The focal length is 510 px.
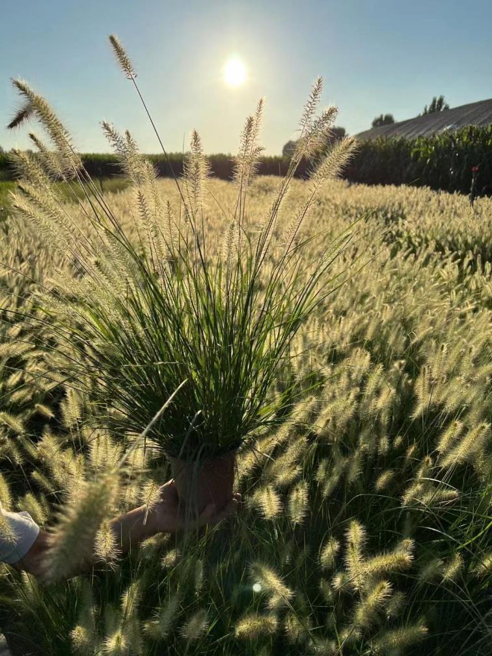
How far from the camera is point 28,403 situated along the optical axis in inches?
88.0

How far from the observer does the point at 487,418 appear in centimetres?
189

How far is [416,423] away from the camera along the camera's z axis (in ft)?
6.61

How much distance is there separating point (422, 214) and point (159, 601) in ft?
21.7

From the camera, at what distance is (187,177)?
4.87 ft

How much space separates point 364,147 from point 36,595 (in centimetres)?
2116

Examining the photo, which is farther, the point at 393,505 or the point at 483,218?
the point at 483,218

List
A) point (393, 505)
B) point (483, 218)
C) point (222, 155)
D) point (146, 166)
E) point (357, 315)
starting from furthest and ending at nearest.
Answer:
point (222, 155) > point (483, 218) > point (357, 315) > point (393, 505) > point (146, 166)

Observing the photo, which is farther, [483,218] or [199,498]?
[483,218]

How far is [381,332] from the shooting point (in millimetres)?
2570

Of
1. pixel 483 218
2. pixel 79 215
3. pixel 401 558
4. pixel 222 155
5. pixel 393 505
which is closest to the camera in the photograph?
pixel 401 558

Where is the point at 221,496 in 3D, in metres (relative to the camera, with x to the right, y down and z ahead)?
(-0.07, 0.50, 1.53)

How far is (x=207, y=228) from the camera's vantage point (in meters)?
5.05

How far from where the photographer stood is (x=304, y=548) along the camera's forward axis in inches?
58.4

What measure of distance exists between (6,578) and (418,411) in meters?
1.35

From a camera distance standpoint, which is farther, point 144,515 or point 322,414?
point 322,414

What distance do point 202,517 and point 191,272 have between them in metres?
0.71

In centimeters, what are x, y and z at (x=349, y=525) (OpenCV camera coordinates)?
(33, 63, 163)

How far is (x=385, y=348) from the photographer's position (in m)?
2.41

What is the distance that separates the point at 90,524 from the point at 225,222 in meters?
4.79

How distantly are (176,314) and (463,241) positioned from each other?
4.24 m

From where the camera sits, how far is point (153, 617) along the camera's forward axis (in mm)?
1308

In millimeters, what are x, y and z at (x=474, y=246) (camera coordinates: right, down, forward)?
(2106, -752, 4730)
